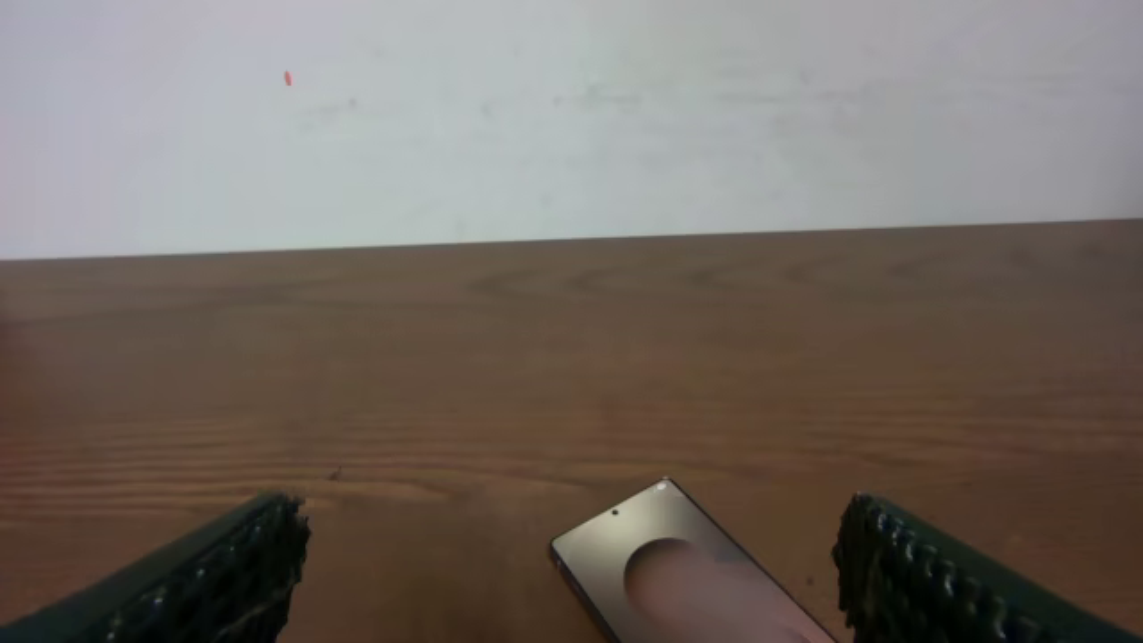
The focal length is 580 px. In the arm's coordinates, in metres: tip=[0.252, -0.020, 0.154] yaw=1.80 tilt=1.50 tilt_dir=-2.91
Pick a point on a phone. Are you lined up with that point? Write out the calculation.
Phone: at (668, 583)
Where the gripper would land if it went straight down: below the picture
Error right in the picture ≈ 0.042 m
Error up in the picture ≈ 0.099 m
Picture right, in the arm's axes = (cos(yaw), sin(yaw)) = (cos(1.80), sin(1.80)) = (-0.227, 0.974)
Picture up, in the arm's axes = (-sin(yaw), cos(yaw)) = (-0.974, -0.227)
Move = error right × picture right + error up × picture up = 0.042 × (-0.227, 0.974) + 0.099 × (-0.974, -0.227) = (-0.106, 0.018) m
Goal = tip + move = (0.252, -0.020) + (-0.106, 0.018) = (0.146, -0.002) m
Length of the move = √((-0.106)² + 0.018²) = 0.108 m
Lined up (within 0.02 m)? 0.108 ≥ 0.02, so no
